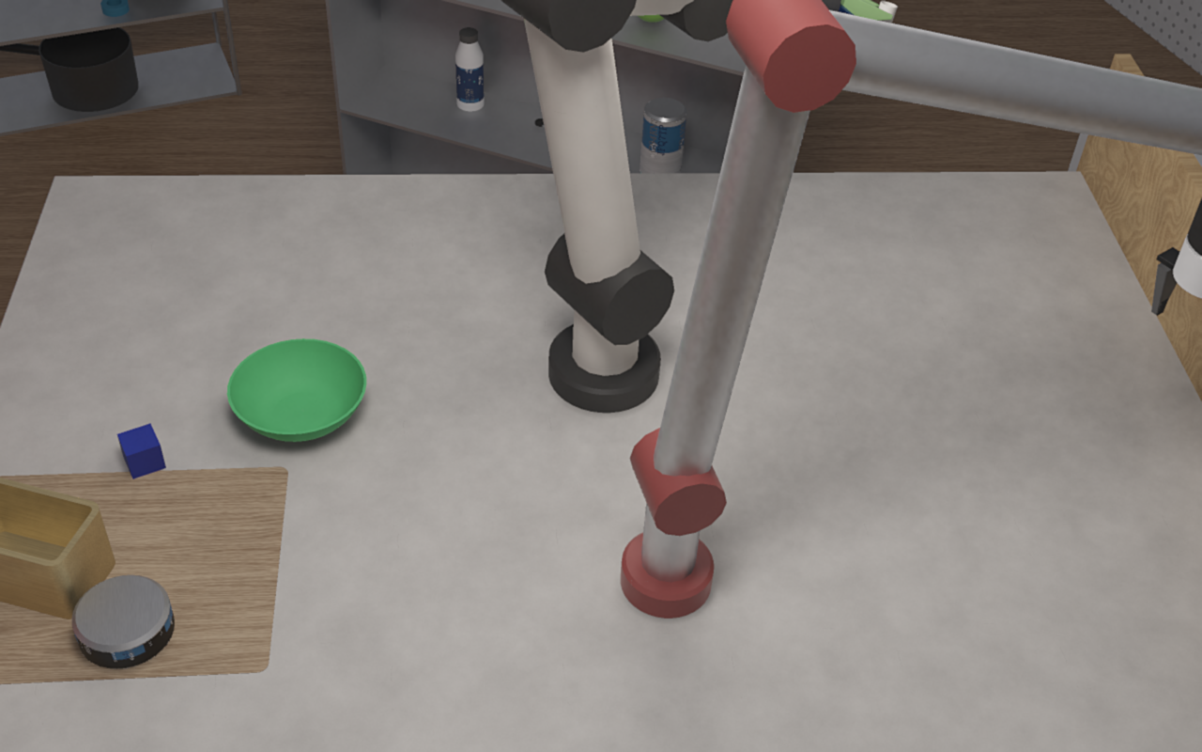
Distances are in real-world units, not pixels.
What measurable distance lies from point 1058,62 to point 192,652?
88.7cm

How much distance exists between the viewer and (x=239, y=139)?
3.168 m

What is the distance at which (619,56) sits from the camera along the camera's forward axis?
2.255m

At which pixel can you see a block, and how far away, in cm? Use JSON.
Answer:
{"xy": [142, 450], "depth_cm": 140.7}

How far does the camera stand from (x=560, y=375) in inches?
59.58

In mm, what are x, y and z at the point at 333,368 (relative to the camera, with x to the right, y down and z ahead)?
(-288, -9, 1522)

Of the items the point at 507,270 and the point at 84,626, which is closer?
the point at 84,626

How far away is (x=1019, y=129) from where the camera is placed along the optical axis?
332.8cm

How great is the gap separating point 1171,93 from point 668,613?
0.622 meters

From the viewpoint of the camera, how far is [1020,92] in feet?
3.361

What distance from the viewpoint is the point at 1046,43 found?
3.620 m

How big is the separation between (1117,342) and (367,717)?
0.960m

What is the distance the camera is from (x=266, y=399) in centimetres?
150.5

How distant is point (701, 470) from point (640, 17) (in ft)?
3.467

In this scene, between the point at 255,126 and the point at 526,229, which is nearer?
the point at 526,229

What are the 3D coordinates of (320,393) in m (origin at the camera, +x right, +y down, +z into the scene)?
(-0.301, 0.019, 1.519)

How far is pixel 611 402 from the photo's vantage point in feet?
4.940

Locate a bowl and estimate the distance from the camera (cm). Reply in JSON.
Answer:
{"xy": [297, 389], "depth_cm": 152.2}

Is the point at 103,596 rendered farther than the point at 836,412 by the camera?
No
